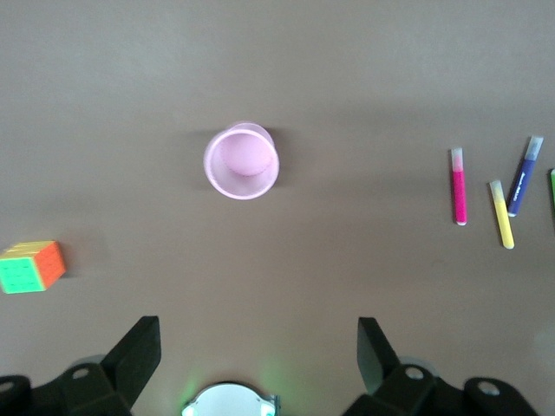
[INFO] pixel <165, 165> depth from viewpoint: 51 centimeters
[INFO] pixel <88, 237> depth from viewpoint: 55 centimeters
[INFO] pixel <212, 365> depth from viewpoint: 66 centimeters
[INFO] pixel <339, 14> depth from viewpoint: 45 centimeters
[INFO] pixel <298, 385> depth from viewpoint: 68 centimeters
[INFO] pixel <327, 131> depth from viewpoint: 50 centimeters
